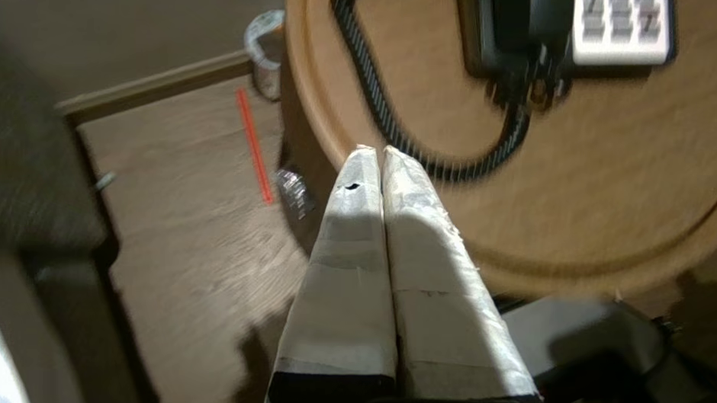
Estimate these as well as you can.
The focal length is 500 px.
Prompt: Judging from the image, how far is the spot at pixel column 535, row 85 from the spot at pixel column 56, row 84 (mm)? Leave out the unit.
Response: 711

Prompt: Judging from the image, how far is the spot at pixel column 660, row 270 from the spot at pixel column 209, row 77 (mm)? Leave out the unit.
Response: 812

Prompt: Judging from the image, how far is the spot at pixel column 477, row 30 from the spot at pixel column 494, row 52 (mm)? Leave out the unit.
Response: 19

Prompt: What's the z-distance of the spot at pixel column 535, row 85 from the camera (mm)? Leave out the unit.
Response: 348

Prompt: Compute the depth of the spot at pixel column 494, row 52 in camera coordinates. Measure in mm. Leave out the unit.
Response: 338

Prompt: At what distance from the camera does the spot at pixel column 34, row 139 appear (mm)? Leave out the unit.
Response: 604

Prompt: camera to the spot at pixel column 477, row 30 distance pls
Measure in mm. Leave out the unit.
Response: 340

